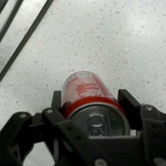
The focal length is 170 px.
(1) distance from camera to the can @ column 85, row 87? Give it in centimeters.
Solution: 16.7 cm
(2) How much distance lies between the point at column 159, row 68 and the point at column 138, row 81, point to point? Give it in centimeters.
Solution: 3.2 cm
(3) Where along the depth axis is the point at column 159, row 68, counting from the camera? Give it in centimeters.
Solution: 24.8 cm
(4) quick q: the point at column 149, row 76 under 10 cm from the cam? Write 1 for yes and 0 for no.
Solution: 0
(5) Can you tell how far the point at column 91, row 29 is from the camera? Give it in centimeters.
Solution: 22.6 cm
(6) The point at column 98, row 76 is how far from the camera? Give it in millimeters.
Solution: 221 mm
